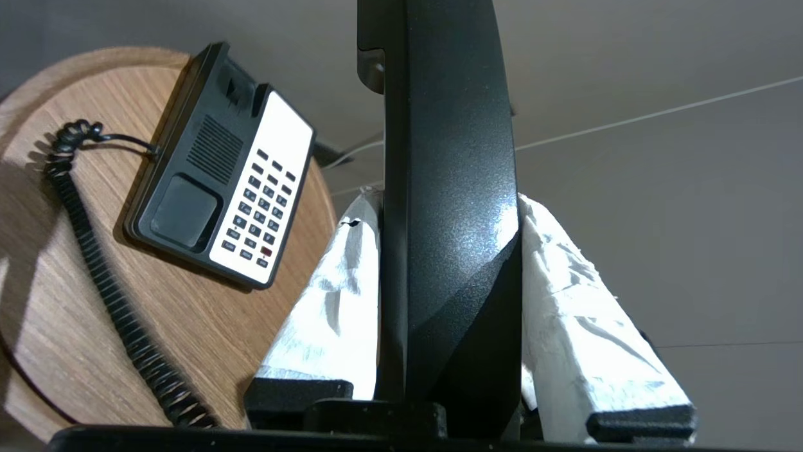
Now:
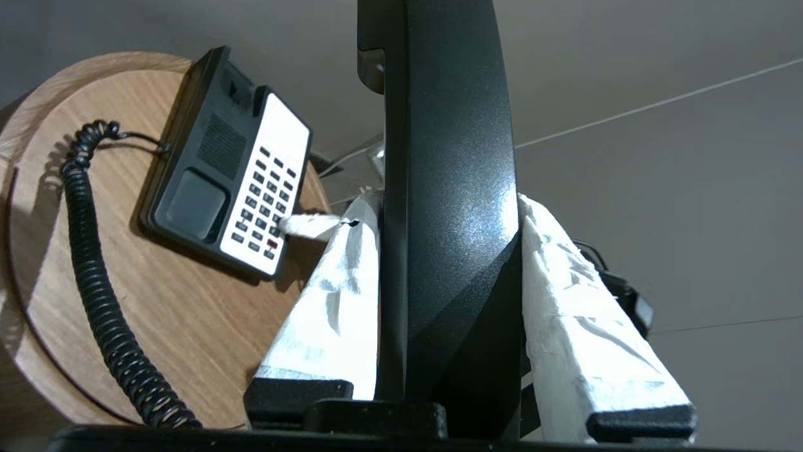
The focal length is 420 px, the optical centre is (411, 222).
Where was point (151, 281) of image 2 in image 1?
[137, 291]
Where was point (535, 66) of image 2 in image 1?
[555, 65]
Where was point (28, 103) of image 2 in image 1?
[6, 106]
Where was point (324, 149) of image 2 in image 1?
[333, 141]
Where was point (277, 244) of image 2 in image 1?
[271, 252]
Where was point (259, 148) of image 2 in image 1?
[256, 150]
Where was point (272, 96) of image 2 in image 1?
[273, 95]
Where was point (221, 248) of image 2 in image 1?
[211, 257]
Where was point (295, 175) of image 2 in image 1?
[294, 178]
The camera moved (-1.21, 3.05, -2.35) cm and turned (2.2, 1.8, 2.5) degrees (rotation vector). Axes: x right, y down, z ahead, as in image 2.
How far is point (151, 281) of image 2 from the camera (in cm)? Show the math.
Match in image 1: (137, 291)
Lens distortion: small
With the camera's turn undone = (137, 291) rotated by (-2.2, -1.8, -2.5) degrees = (119, 322)
Disparity in y = 322 - 281 = 41 px
Pixels from centre = 322 - 222 = 100 px
Depth = (focal length × move down - pixels from centre × move ahead) / disparity = (420 × 3.05 - 100 × (-2.35)) / 41 = (1281 - (-235)) / 41 = 1516 / 41 = 37.0 cm
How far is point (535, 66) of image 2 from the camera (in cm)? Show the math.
Match in image 1: (555, 65)
Lens distortion: small
With the camera's turn undone = (555, 65) rotated by (-2.2, -1.8, -2.5) degrees = (532, 79)
Disparity in y = 79 - 66 = 13 px
Pixels from centre = 79 - 222 = -143 px
Depth = (focal length × move down - pixels from centre × move ahead) / disparity = (420 × 3.05 - (-143) × (-2.35)) / 13 = (1281 - 336.05) / 13 = 944.95 / 13 = 72.7 cm
